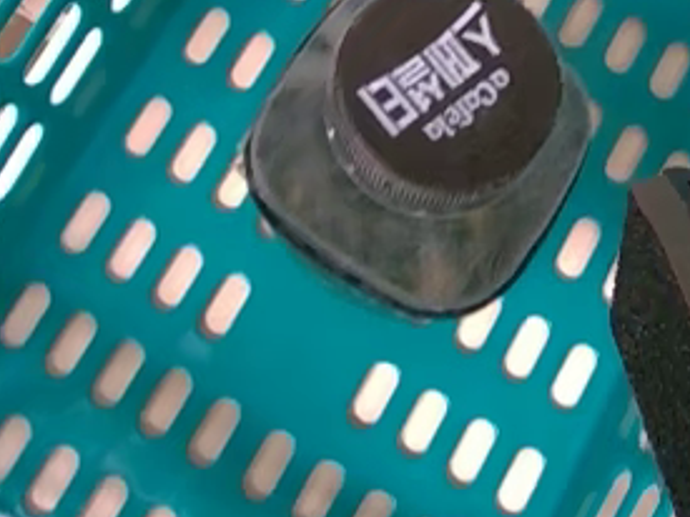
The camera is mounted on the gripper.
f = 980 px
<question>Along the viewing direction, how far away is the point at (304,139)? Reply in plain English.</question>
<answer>It's roughly 7.6 inches from the lens.</answer>
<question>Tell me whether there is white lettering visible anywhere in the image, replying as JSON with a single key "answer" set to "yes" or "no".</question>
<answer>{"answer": "yes"}</answer>
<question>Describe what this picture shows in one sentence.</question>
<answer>A clear bottle with a dark cap printed with white lettering sits in a teal plastic basket with rows of slots, and a black gripper part is visible at the right edge.</answer>
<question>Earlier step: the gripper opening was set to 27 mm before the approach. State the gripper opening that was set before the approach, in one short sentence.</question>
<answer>The gripper opening was set to 27 mm.</answer>
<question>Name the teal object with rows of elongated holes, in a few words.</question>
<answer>A plastic basket</answer>
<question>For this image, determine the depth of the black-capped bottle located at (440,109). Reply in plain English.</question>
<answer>6.3 inches, roughly.</answer>
